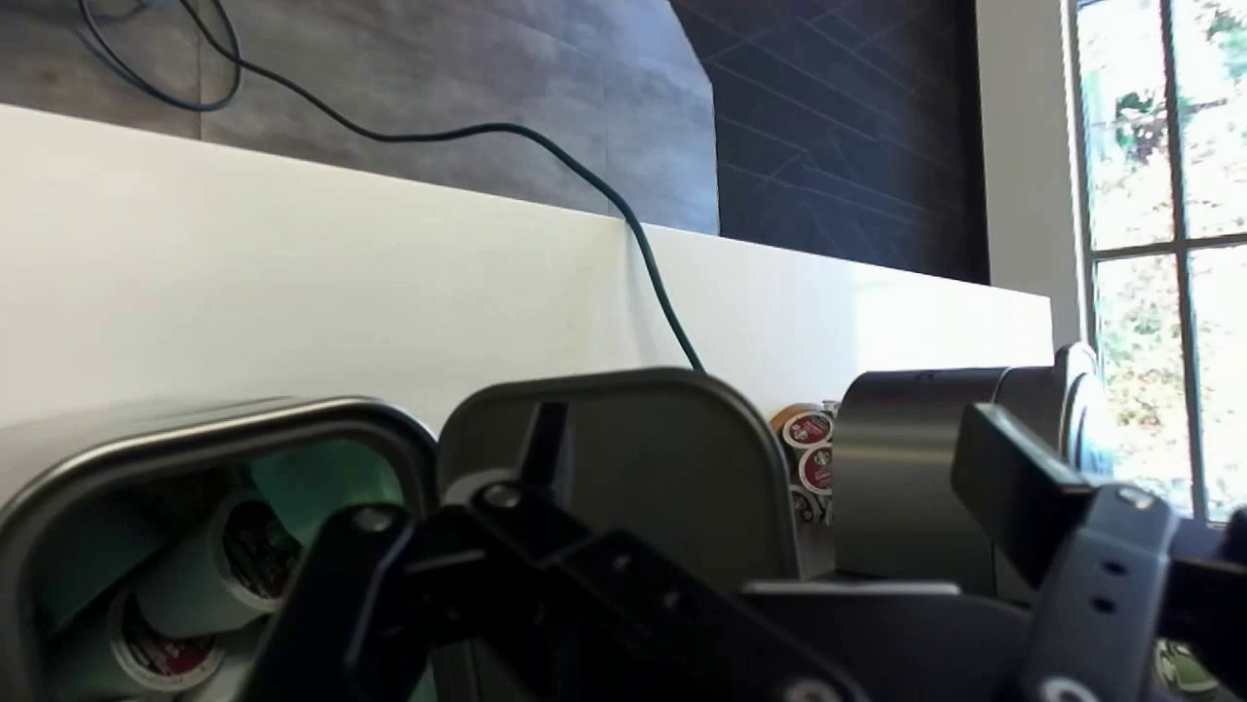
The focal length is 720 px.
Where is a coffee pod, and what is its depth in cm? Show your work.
Pixel: (209, 588)
Edges: (186, 538), (258, 617)
Apparent span = sqrt((258 - 186)**2 + (617 - 538)**2) = 107 px
True span ~ 4.0 cm
Depth = focal length * true span / apparent span = 720 * 4.0 / 107 = 26.9 cm
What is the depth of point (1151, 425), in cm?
298.3
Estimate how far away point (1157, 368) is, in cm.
295.7
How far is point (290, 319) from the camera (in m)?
0.404
